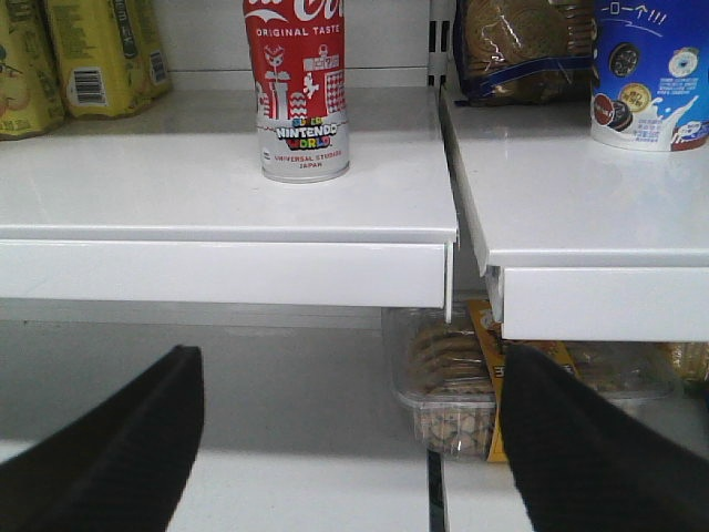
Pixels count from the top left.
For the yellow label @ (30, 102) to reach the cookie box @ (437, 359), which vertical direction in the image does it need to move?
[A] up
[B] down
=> [B]
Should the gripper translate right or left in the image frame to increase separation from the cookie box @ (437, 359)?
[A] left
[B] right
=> [A]
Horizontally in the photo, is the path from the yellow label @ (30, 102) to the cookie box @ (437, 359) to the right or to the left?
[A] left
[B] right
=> [B]
